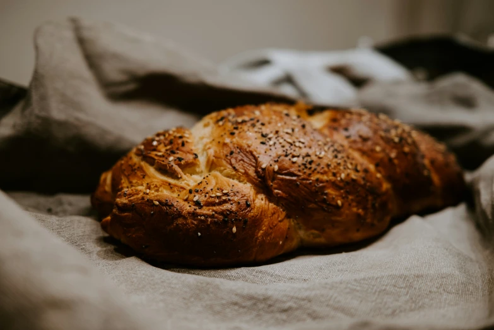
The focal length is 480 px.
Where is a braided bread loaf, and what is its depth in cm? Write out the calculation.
Location: (270, 185)
Endpoints: (94, 205), (457, 165)
Apparent size = sqrt((457 - 94)^2 + (205 - 165)^2) = 365 px
True size ≈ 24.0 cm
Distance = focal length * true size / apparent size = 480 * 24.0 / 365 = 31.6 cm
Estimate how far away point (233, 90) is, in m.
0.40
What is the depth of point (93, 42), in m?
0.38
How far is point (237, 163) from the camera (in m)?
0.31
